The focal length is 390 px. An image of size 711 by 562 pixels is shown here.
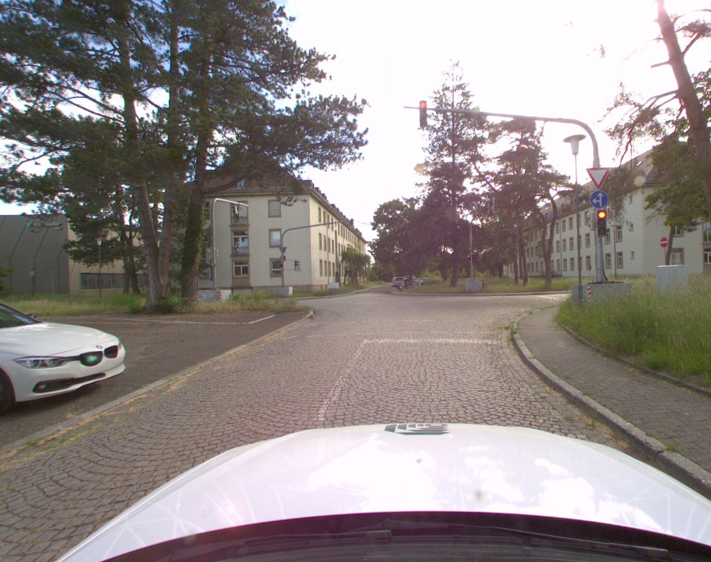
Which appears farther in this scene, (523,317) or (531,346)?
(523,317)

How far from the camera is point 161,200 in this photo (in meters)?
23.2

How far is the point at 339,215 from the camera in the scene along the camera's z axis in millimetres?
63522

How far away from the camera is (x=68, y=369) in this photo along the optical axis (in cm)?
568

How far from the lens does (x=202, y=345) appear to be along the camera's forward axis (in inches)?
394

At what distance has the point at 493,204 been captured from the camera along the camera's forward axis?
26826 mm

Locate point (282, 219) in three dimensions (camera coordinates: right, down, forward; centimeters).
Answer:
(-825, -723, 4733)

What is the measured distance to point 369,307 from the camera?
69.4 feet

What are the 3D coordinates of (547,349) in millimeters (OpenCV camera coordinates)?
(3776, 1322, 7113)

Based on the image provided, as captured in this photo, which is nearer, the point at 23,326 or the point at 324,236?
the point at 23,326

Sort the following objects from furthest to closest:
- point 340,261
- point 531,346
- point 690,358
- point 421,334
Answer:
point 340,261 > point 421,334 > point 531,346 > point 690,358

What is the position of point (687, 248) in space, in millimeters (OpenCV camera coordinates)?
(39749, -3845, 40934)

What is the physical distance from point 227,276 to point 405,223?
23.3 meters

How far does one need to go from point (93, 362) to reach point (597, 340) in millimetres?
8348

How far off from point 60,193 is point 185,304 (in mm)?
6810

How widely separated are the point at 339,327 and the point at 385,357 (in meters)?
5.37

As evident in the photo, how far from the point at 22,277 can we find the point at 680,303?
6338 centimetres

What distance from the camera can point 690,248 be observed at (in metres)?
40.8

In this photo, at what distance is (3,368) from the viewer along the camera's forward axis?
5.34 m

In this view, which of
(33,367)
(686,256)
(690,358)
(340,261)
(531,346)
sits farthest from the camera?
(340,261)

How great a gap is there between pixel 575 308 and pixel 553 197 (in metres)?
22.5

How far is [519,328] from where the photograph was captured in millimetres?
9956

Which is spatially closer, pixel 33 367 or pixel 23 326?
pixel 33 367
